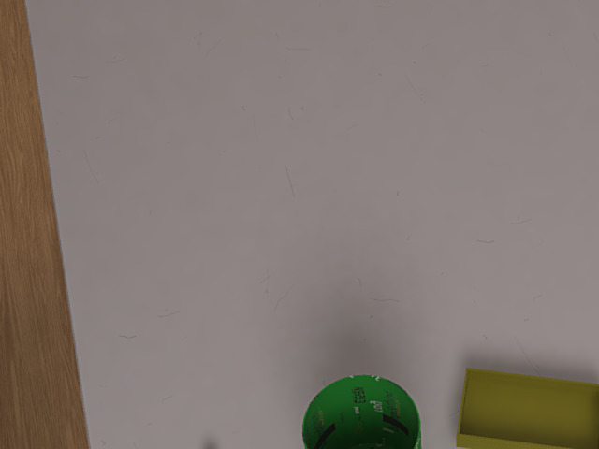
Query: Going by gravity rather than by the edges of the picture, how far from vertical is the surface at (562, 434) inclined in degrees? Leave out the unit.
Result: 90
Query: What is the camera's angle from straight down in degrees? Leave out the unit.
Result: 37
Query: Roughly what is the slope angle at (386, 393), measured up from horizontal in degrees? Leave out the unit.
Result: 90
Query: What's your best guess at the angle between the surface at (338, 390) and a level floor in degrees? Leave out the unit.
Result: 90
